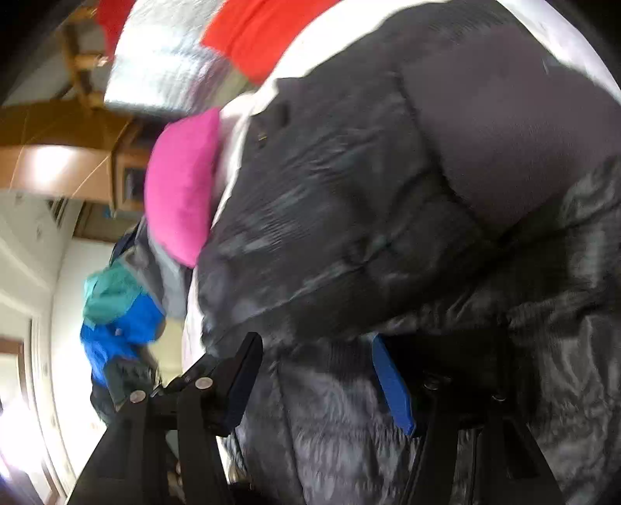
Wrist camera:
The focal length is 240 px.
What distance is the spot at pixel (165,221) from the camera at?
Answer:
497 mm
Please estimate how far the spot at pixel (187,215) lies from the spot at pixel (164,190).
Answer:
98 mm
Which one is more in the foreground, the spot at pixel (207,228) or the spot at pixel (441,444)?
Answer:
The spot at pixel (441,444)
